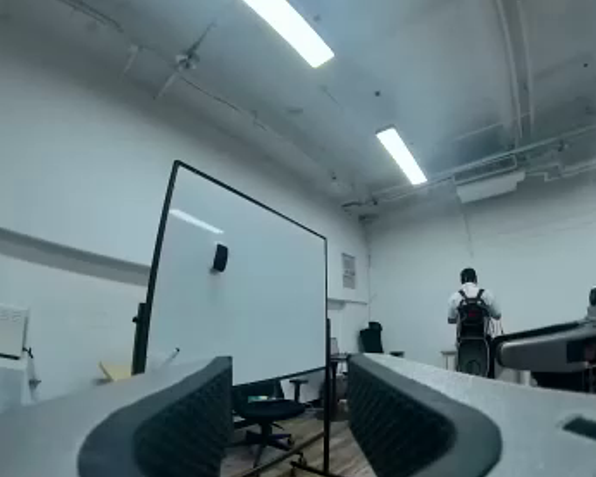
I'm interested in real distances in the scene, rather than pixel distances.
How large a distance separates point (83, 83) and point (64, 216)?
46.51 inches

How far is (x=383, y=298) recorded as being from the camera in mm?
4349

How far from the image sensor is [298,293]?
1520 millimetres

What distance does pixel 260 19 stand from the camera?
69.11 inches

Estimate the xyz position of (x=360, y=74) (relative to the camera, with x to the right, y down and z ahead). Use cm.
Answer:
(64.4, -166.1, 235.4)

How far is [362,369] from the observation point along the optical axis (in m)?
0.094

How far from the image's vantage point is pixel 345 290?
396.4 centimetres

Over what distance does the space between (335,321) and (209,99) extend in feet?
10.557

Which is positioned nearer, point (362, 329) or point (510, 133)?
point (510, 133)

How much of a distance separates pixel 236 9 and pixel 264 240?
1.888m

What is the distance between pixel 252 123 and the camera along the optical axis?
2726 millimetres

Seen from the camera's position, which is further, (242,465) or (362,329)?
(362,329)

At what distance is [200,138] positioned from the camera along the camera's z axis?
8.287ft

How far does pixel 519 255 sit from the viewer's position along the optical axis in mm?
3218

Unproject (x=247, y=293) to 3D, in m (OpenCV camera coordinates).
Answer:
(-0.236, 0.258, 1.188)

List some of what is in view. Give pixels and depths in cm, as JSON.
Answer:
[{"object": "office chair", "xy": [276, 405], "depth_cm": 189.6}, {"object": "whiteboard", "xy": [248, 288], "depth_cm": 120.3}]

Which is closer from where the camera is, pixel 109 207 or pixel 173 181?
pixel 173 181

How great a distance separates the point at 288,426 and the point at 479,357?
83.50 inches
